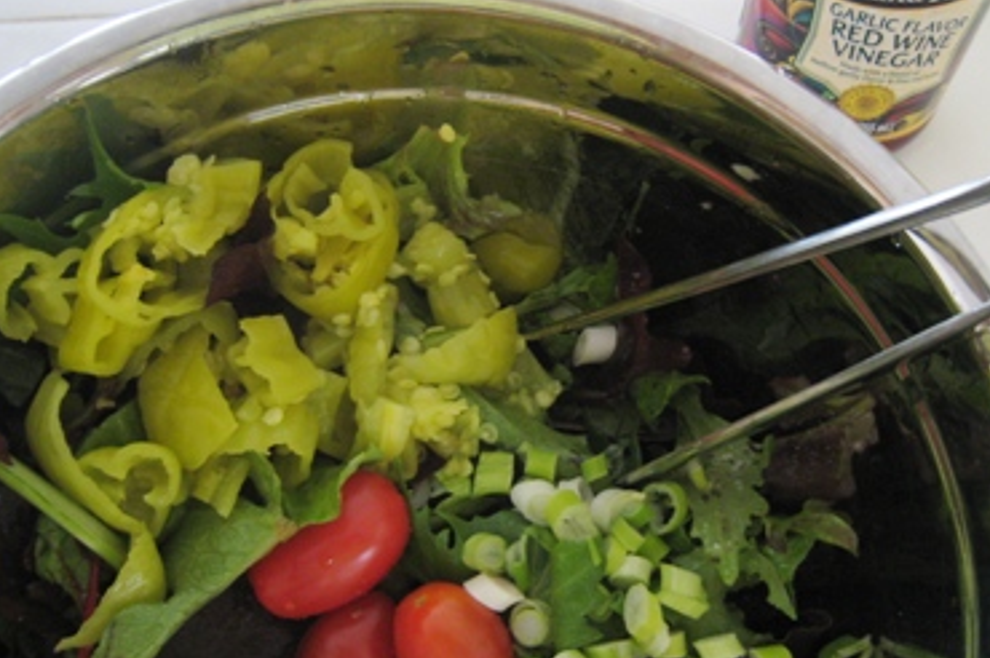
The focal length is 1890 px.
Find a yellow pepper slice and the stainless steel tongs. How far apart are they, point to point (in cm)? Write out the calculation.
Yellow pepper slice: at (108, 498), depth ~ 42.8 cm
Stainless steel tongs: at (908, 217), depth ~ 39.6 cm
Gap in the image plane ~ 18.6 cm
Depth gap = 42.8 - 39.6 = 3.2 cm
Distance = sqrt(gap in the image plane**2 + depth gap**2) = sqrt(18.6**2 + 3.2**2) = 18.9 cm
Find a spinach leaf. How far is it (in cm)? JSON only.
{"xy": [188, 584], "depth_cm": 43.3}
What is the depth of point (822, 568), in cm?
46.7
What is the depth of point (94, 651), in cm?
42.6
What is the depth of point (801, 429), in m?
0.469
